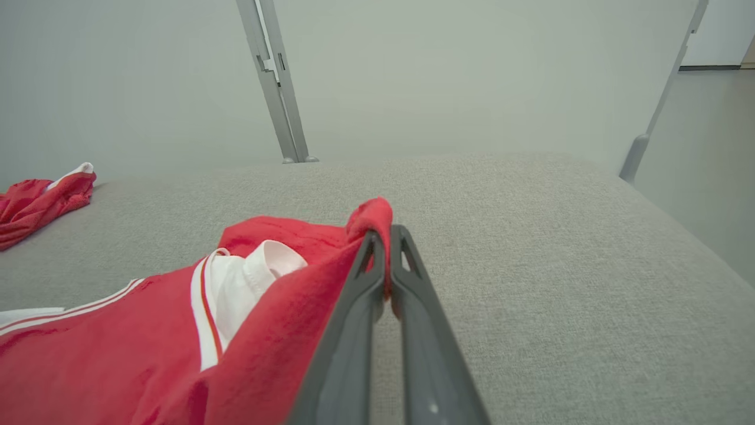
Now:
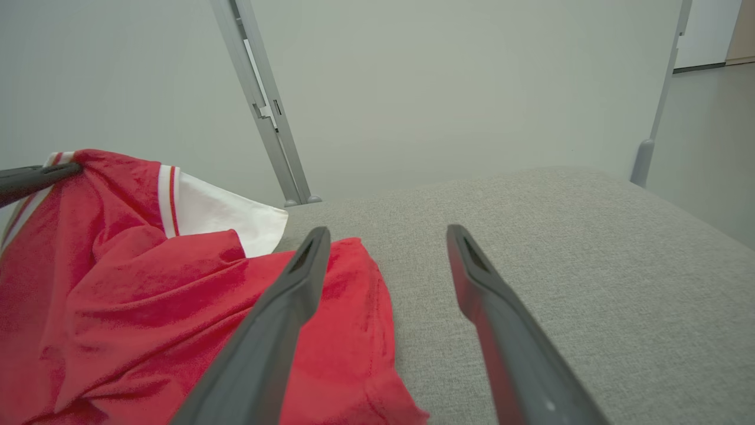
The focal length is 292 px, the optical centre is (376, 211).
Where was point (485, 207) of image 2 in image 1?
[472, 181]
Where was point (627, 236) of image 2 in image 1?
[594, 220]
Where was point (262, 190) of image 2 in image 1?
[259, 145]
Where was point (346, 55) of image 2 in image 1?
[356, 14]
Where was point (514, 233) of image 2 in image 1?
[493, 207]
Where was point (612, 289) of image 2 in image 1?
[569, 263]
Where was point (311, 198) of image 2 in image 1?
[309, 158]
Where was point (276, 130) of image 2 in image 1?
[278, 84]
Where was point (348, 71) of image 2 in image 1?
[356, 31]
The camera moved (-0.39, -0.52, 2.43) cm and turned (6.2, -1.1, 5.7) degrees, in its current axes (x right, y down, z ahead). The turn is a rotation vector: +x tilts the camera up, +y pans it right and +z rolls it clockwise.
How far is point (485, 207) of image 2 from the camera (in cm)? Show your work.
Same point in image 1: (472, 181)
Lens distortion: small
With the camera's turn undone = (472, 181) rotated by (-6.2, 1.1, -5.7) degrees = (476, 203)
Disparity in x = 476 - 485 = -9 px, too small to triangulate
Depth ≈ 36.8 cm
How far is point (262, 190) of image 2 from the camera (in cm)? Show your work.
Same point in image 1: (259, 145)
Lens distortion: small
With the camera's turn undone = (259, 145) rotated by (-6.2, 1.1, -5.7) degrees = (263, 189)
Disparity in x = 263 - 262 = 1 px, too small to triangulate
Depth ≈ 79.5 cm
